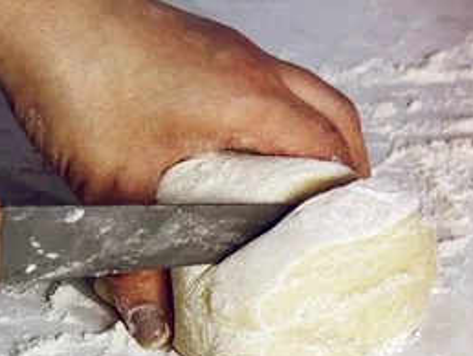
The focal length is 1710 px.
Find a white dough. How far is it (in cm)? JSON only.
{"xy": [297, 276], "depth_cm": 77.3}
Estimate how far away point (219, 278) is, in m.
0.783
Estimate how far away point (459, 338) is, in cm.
84.8
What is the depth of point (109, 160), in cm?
82.9
